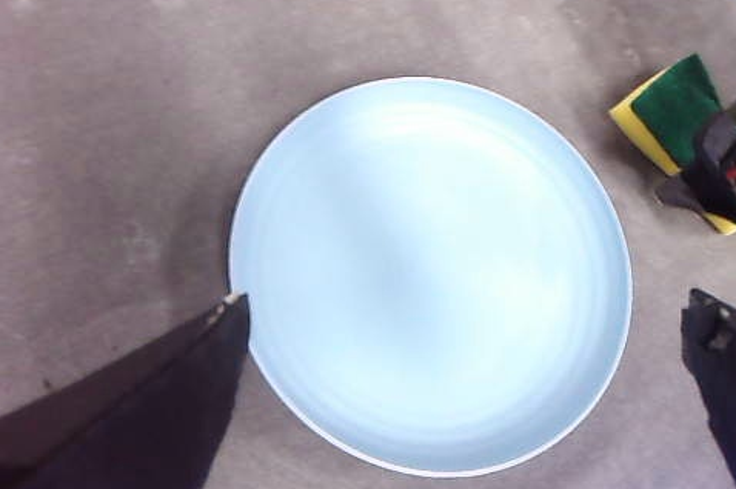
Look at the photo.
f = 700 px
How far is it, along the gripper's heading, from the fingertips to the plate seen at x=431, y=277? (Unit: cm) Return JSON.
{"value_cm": 20.4}
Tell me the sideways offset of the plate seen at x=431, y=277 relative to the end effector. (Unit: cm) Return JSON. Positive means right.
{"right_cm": -1.8}
